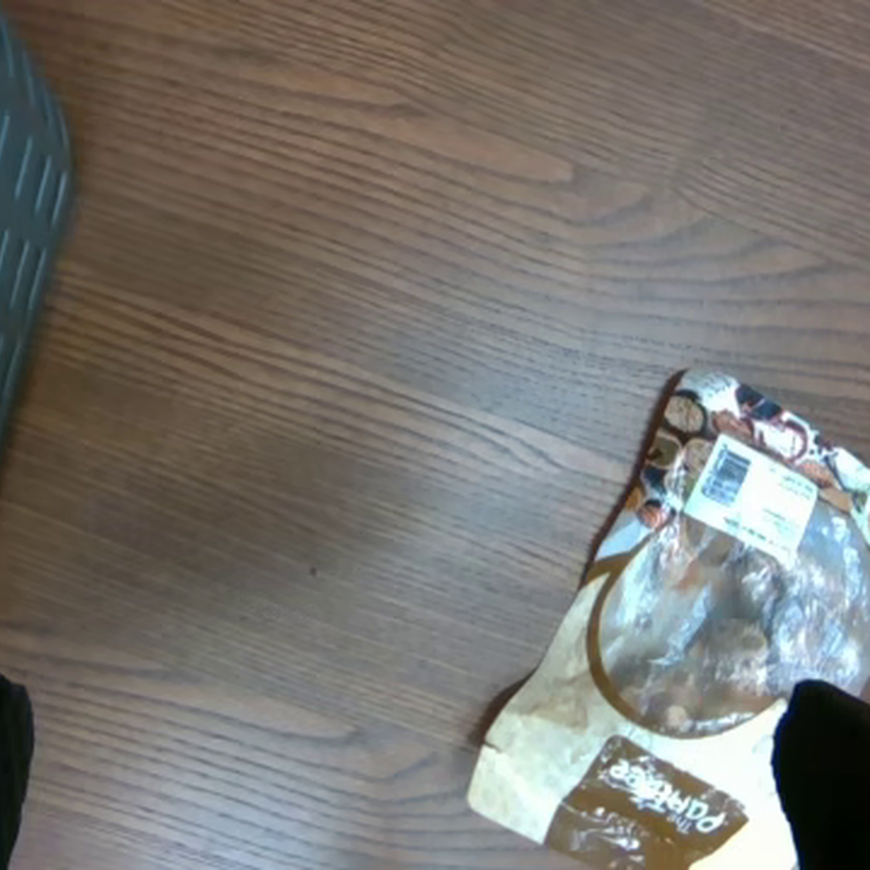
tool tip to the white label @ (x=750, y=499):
297 mm
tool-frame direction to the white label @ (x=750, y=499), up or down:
down
